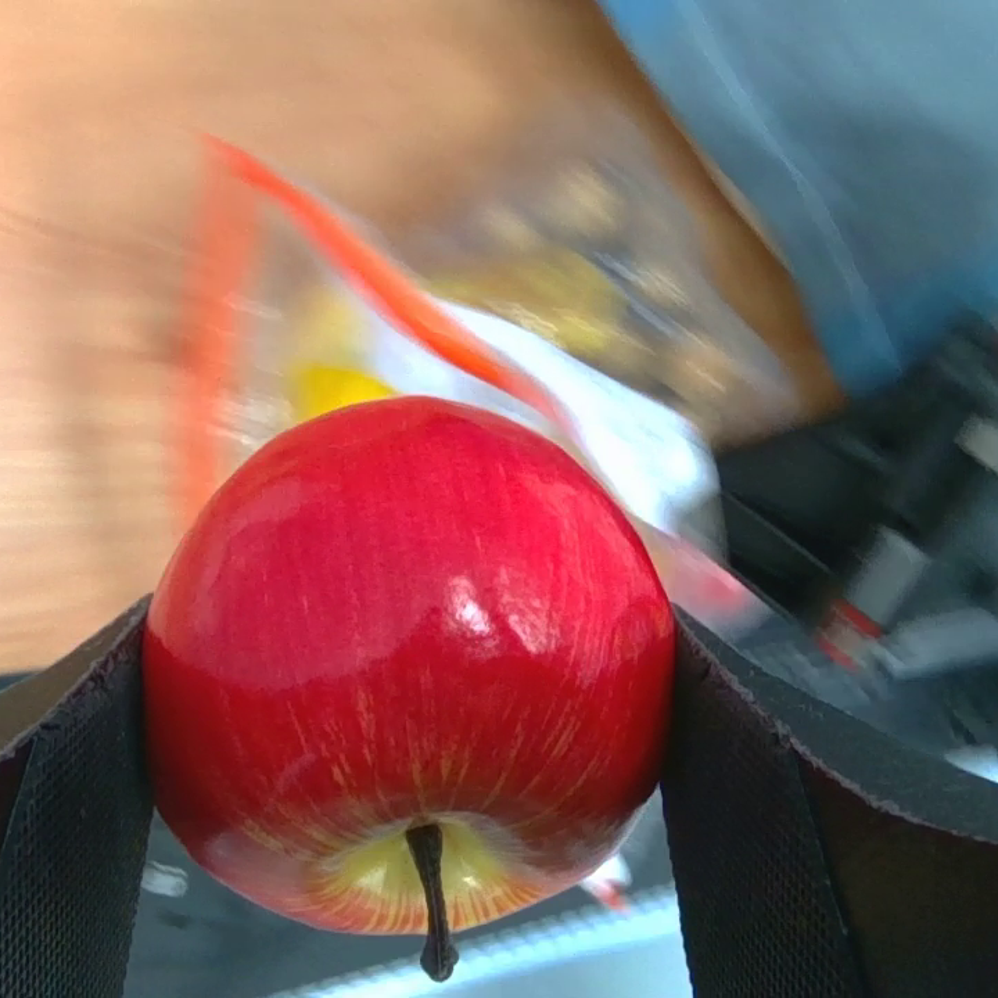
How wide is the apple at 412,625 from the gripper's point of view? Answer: Roughly 7 cm.
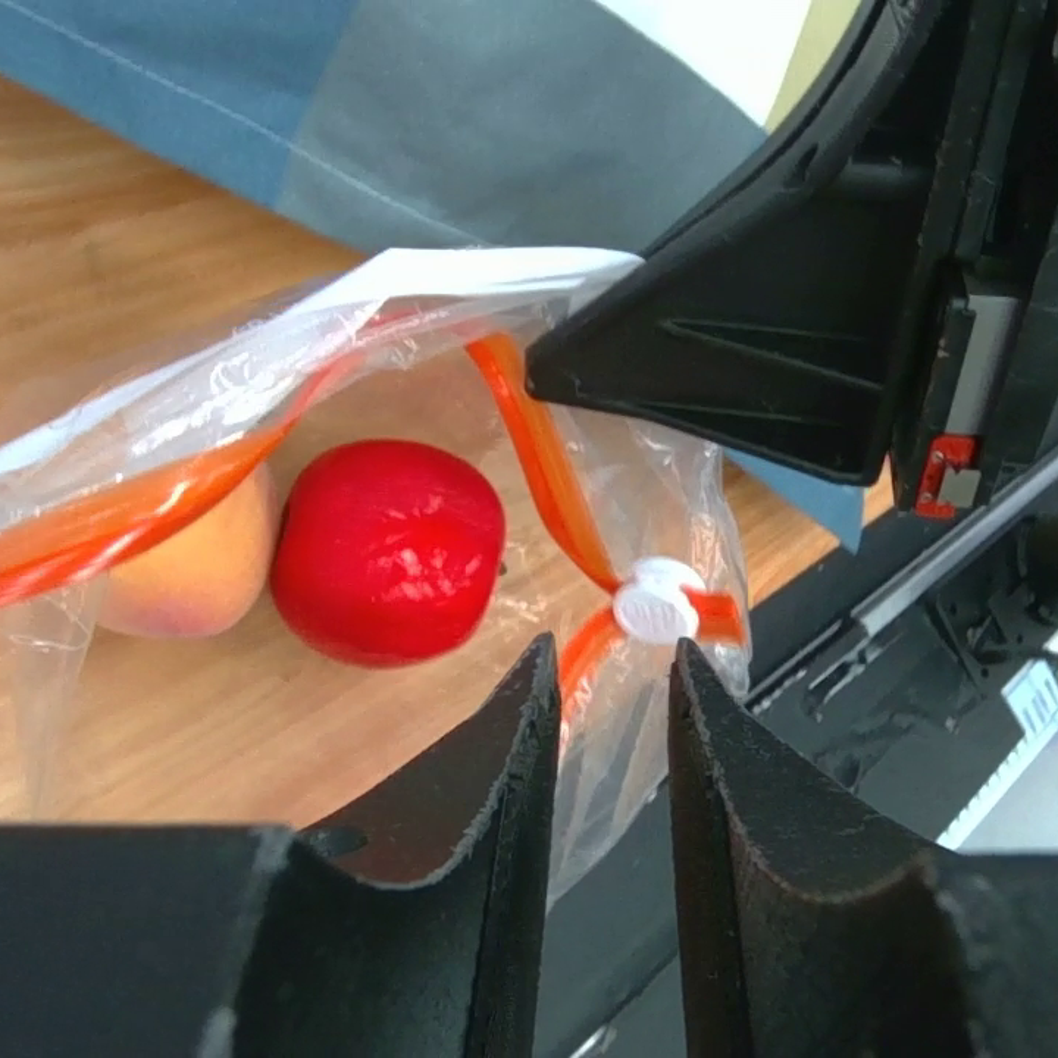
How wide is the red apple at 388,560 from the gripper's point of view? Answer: Roughly 7 cm.
